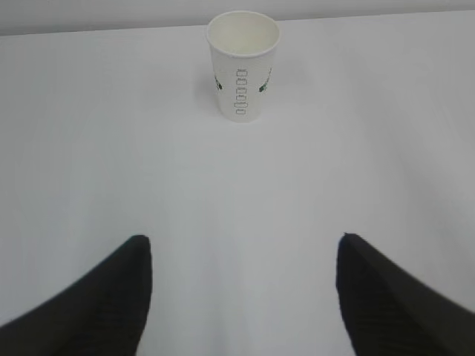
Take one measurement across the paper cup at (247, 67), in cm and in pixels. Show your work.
Real size ≈ 6.9 cm
Opposite edges: (212, 67), (272, 67)
Apparent size = 272 − 212 = 60 px
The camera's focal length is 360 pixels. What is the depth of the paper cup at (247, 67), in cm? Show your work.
Depth = focal length × real size / apparent size = 360 × 6.9 / 60 = 41.4 cm
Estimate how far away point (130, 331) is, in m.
0.091
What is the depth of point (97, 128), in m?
0.476
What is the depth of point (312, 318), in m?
0.332
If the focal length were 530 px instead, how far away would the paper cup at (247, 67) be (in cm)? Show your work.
Depth = focal length × real size / apparent size = 530 × 6.9 / 60 = 61.0 cm
